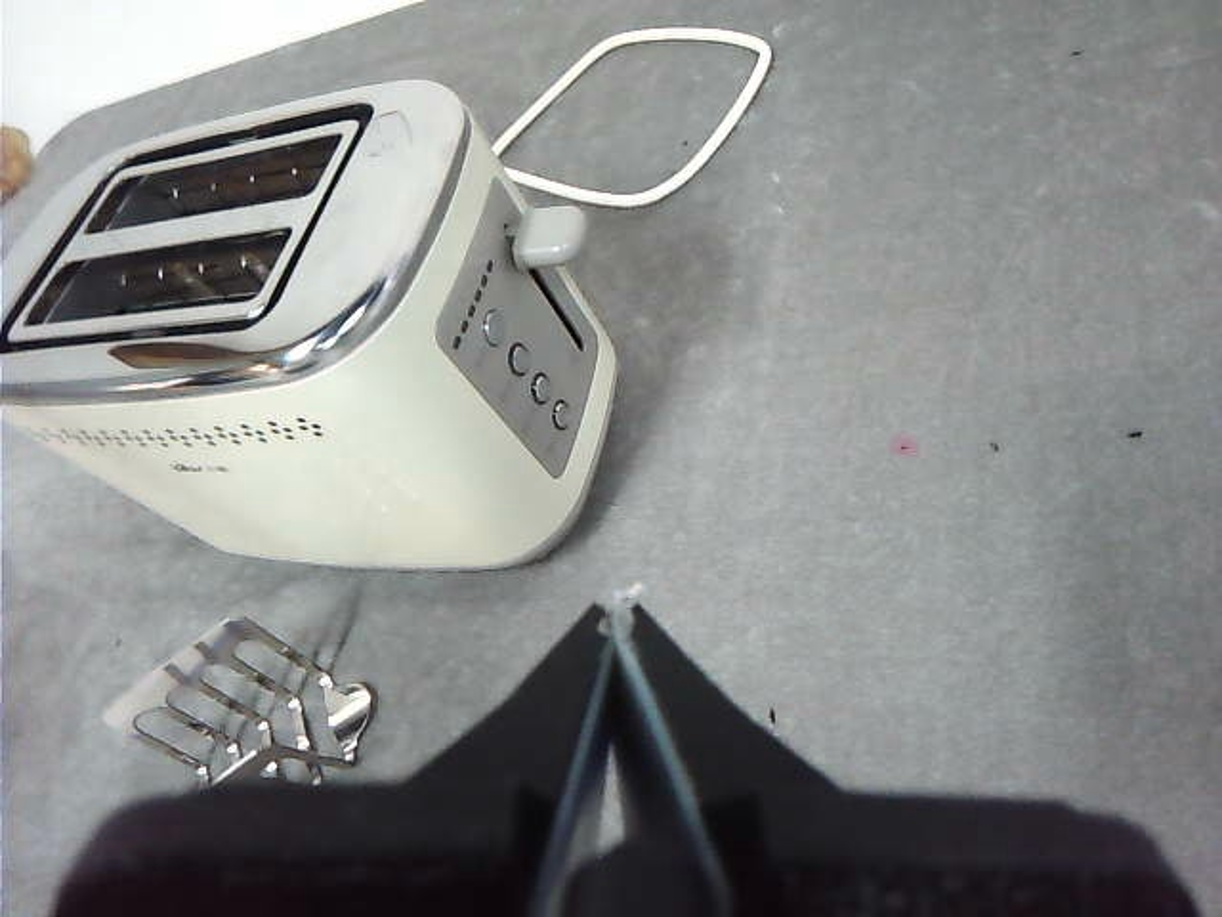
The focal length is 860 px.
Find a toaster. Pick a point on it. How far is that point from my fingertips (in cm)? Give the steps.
Where the fingertips would meet: at (633, 662), depth ≈ 12.3 cm
Toaster: at (298, 319), depth ≈ 29.2 cm
Forward = object depth - fingertip depth = 29.2 - 12.3 = 16.9 cm
Right of the fingertips ≈ -11.2 cm
Down from the fingertips ≈ -7.6 cm
Total distance = √(forward² + right² + down²) = √(16.9² + (-11.2)² + (-7.6)²) = 21.7 cm
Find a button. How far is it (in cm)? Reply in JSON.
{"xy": [541, 386], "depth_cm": 37.1}
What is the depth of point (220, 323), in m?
0.31
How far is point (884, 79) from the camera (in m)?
0.51
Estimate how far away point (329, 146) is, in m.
0.35
